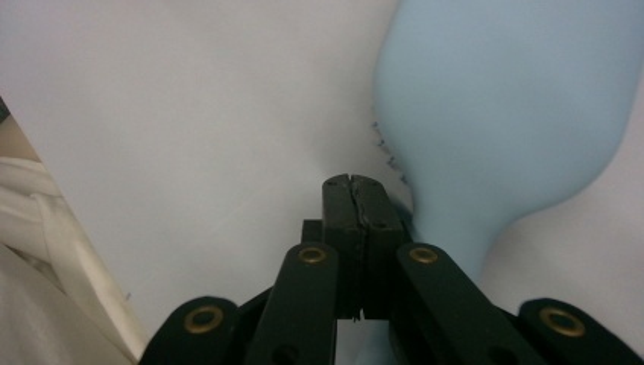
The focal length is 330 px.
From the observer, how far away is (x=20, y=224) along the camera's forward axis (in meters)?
0.18

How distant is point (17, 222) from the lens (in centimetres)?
17.9

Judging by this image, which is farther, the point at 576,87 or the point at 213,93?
the point at 213,93

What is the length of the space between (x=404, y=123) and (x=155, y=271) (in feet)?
0.33

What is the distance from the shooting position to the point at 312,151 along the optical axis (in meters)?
0.13

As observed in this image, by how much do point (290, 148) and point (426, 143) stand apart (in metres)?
0.06

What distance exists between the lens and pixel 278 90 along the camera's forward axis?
0.14 metres

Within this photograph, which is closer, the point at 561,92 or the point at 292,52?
the point at 561,92

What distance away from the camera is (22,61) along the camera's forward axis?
0.15m

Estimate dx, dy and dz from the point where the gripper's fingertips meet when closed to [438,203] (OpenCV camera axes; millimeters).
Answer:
(20, -1, -32)

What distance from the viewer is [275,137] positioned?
13.0 cm

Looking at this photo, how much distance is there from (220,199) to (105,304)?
0.09 m

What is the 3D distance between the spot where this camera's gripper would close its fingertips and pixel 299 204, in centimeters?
1.9

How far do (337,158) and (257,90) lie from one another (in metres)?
0.04

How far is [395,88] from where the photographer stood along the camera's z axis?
0.249ft

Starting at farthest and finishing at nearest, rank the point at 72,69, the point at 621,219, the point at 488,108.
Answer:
the point at 72,69 > the point at 621,219 > the point at 488,108

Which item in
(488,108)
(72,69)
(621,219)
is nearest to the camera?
(488,108)

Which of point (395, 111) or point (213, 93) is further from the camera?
point (213, 93)

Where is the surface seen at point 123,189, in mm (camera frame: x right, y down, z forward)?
(-76, 3, 127)

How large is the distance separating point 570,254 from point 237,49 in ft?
0.49

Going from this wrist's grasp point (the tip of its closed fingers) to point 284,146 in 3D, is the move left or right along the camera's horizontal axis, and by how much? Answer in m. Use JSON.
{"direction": "left", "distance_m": 0.023}

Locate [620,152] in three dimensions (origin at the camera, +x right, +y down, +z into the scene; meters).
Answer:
(0.110, -0.011, 0.121)

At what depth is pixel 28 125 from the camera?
0.449 feet

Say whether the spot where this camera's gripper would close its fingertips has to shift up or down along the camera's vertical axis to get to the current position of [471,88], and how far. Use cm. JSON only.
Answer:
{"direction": "up", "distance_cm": 2.7}

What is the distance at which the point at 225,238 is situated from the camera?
0.12m

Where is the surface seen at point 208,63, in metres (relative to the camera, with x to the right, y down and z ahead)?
(-0.048, -0.051, 0.141)
